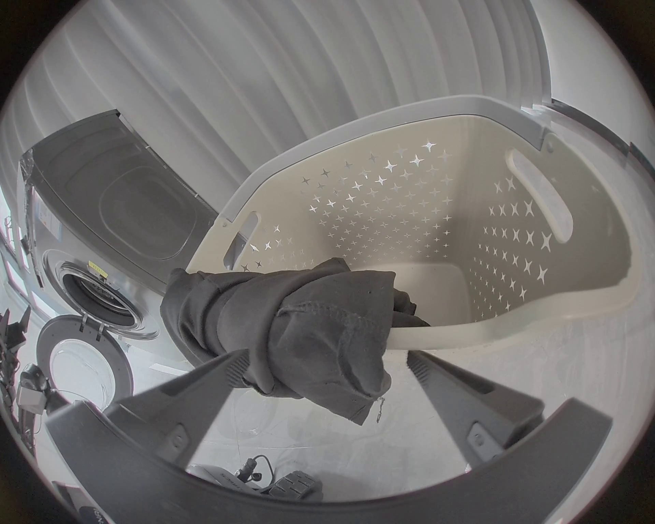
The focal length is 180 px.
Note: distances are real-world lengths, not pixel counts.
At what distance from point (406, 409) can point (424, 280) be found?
28.5 cm

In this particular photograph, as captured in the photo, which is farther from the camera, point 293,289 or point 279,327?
point 293,289

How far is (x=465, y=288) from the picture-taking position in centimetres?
32.5

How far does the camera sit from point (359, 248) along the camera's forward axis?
1.391ft

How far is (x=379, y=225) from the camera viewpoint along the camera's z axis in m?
0.347

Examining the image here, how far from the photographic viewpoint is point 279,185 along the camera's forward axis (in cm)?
29.8

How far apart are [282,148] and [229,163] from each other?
0.205 m

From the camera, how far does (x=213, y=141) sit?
1.564ft

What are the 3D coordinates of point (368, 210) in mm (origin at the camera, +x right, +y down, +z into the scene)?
(78, -96, 320)

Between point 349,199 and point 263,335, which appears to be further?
point 349,199

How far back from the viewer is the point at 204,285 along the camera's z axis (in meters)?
0.128

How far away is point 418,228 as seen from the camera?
32.4 cm

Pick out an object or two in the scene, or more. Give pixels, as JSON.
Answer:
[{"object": "round door", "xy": [75, 354]}]

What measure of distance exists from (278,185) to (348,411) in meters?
0.335

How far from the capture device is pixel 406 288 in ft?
1.335

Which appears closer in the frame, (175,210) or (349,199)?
(349,199)

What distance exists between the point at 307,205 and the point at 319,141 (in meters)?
0.130

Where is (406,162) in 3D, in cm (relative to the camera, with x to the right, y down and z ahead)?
(11.4, -14.4, 22.3)
